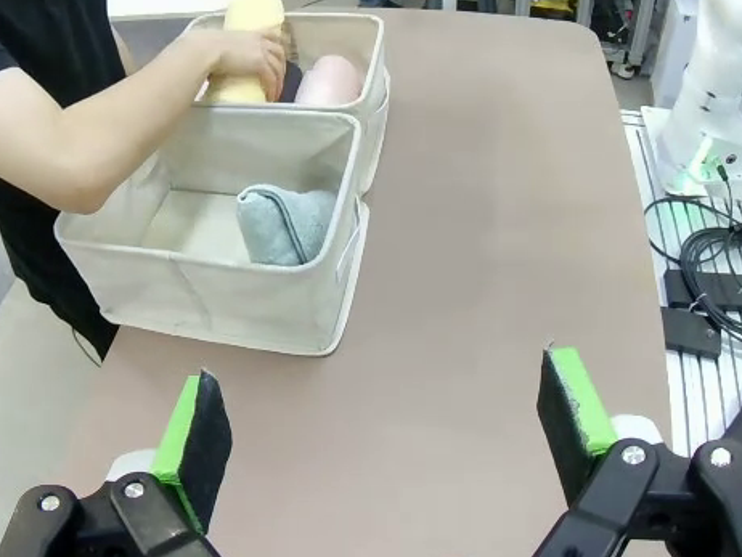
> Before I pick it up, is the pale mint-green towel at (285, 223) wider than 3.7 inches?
Nope
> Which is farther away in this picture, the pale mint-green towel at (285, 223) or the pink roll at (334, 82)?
pink roll
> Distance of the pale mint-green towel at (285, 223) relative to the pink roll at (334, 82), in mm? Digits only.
338
